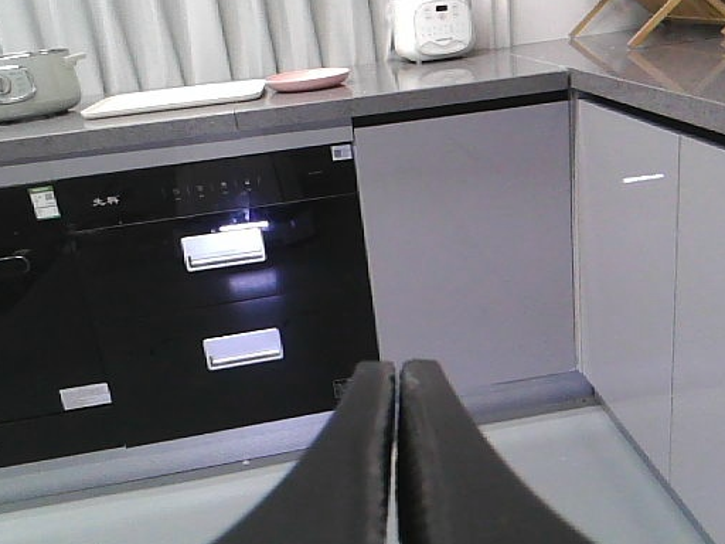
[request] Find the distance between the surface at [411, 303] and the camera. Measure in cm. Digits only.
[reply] 159.3
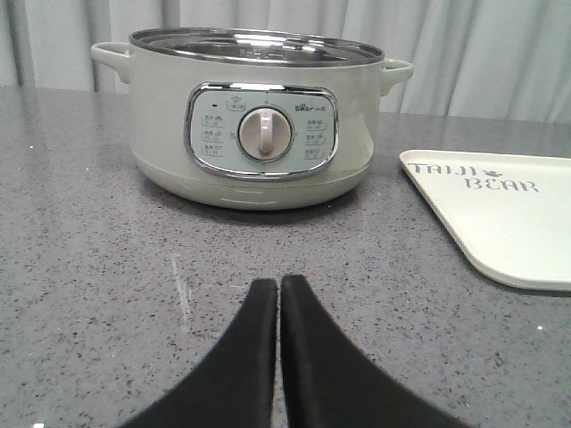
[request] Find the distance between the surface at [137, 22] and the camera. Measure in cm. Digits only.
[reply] 72.7
